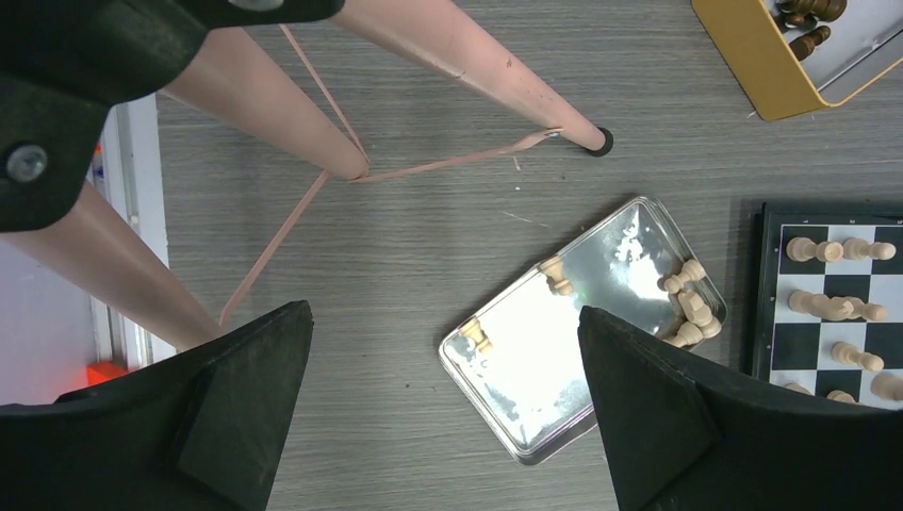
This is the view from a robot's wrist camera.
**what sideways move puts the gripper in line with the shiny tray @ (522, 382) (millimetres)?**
56 mm to the right

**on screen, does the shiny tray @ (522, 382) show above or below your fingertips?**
Below

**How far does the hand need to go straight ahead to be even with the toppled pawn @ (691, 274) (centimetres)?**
11.9 cm

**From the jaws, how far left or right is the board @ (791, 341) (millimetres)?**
252 mm to the right

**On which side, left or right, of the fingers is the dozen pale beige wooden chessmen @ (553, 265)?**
Right

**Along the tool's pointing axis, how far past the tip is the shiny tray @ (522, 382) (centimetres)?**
6.6 cm

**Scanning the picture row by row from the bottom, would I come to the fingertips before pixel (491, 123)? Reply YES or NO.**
YES

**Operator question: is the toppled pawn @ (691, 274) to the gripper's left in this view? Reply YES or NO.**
NO

